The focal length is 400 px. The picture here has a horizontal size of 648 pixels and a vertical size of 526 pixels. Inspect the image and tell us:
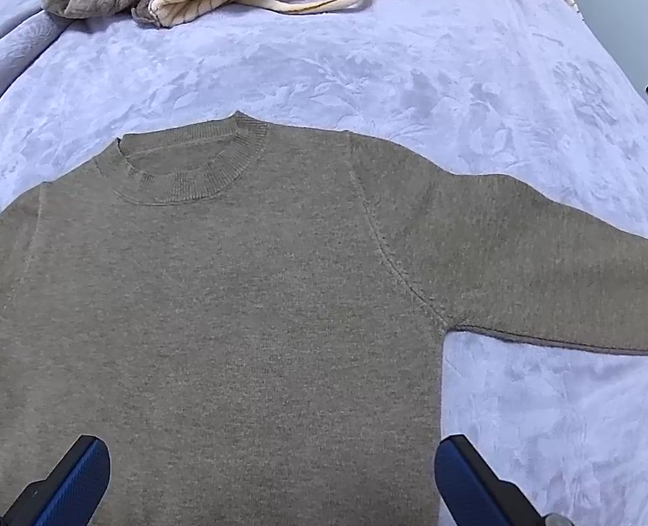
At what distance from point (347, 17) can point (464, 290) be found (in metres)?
0.38

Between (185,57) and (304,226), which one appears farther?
(185,57)

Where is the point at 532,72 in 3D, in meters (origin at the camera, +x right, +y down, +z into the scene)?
(0.272, -0.253, 0.421)

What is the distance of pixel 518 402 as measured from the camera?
277mm

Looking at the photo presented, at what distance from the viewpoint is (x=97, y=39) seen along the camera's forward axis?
1.580 ft

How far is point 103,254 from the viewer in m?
0.34

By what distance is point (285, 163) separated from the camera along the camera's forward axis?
1.210 feet

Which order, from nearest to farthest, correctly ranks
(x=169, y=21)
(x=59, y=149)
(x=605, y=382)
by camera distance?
(x=605, y=382) → (x=59, y=149) → (x=169, y=21)

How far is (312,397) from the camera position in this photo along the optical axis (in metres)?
0.28

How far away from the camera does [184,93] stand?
0.41 meters

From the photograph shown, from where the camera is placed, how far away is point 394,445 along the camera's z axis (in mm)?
267

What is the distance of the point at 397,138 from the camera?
382 mm

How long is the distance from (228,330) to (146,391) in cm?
8.4

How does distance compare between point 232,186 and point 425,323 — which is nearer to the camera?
point 425,323

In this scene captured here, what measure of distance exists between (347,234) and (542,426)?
22.9 centimetres

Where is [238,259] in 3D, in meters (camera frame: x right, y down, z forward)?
(-0.071, -0.004, 0.333)

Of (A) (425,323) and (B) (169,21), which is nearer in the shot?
(A) (425,323)

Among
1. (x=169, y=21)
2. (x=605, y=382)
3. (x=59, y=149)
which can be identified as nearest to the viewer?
(x=605, y=382)

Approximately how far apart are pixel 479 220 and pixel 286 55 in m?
0.28

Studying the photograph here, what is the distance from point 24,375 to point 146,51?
0.43 meters

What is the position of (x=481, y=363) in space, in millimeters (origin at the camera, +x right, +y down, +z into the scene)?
(128, 75, 295)

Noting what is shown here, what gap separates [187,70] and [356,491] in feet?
1.52

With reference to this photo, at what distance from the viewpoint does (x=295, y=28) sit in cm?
44.7
